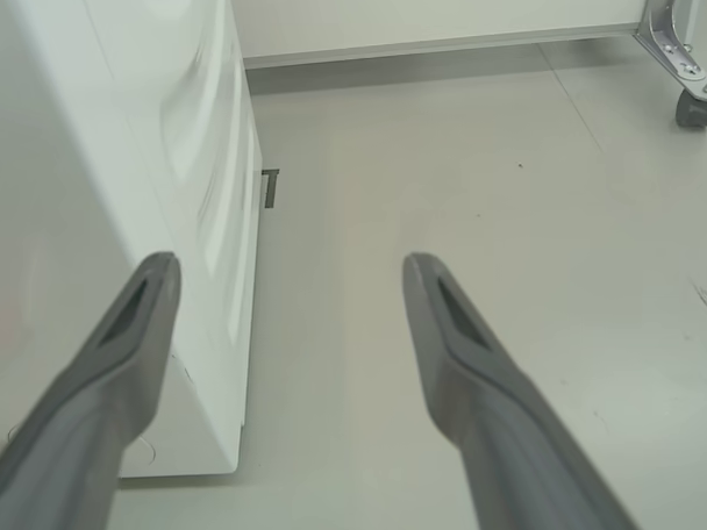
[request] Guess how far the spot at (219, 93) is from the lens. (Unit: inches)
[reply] That's 21.2 inches.
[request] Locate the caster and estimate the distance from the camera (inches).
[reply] (691, 108), 32.1 inches
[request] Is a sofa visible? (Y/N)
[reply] N.
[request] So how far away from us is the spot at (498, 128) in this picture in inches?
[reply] 34.4 inches from the camera.
